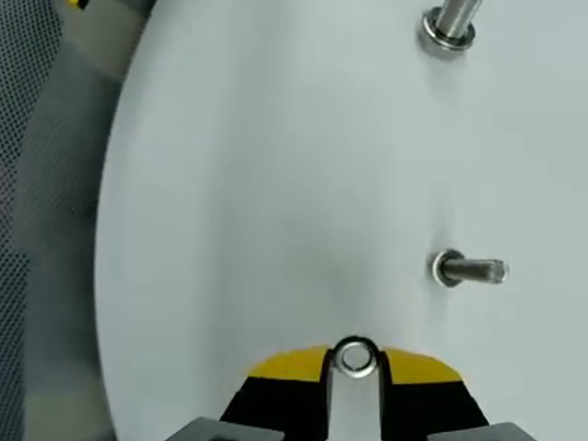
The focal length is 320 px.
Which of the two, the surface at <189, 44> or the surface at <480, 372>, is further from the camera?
the surface at <189, 44>

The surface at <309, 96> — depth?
0.177 m

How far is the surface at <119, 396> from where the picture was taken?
0.171 m

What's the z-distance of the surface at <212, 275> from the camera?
0.171 m

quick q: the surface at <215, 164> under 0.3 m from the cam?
yes

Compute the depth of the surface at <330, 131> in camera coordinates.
0.173 m

